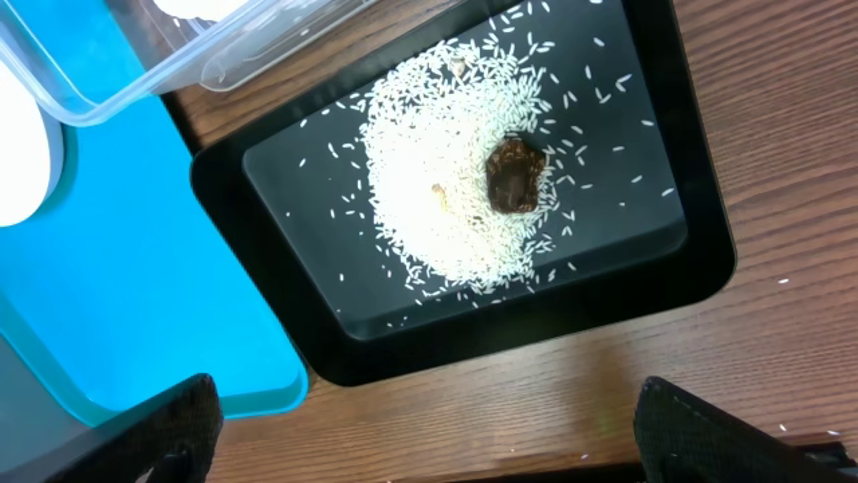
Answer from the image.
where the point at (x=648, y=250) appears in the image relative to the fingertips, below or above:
above
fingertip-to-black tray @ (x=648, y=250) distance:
9in
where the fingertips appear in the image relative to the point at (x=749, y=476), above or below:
above
